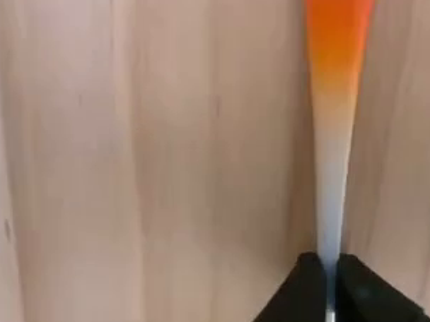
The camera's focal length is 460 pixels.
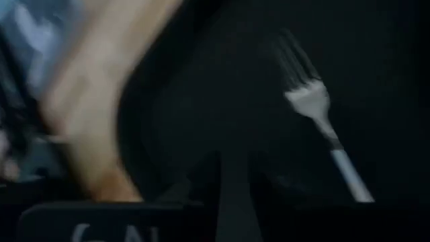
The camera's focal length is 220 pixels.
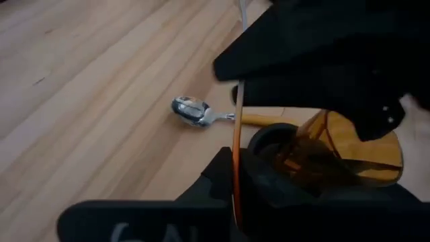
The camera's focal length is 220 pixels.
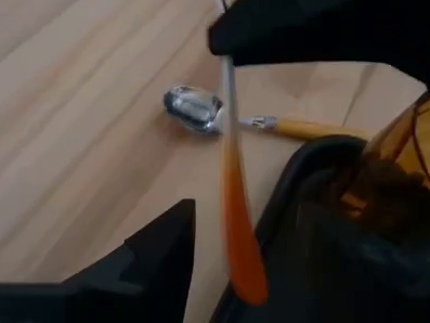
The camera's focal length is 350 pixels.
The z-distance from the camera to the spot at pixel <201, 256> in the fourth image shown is 0.24 m.
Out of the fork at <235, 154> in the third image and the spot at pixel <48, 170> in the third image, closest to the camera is the fork at <235, 154> in the third image.
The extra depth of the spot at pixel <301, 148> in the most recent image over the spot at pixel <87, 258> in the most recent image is 0.05 m.
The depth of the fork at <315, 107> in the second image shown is 0.14 m.
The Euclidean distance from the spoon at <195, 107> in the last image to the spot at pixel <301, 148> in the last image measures 0.09 m.
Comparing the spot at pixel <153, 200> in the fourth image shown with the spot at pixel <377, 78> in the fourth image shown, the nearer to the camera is the spot at pixel <153, 200> in the fourth image shown.
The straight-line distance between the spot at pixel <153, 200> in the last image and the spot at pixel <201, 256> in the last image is 0.05 m.
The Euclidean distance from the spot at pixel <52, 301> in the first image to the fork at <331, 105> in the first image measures 0.09 m.
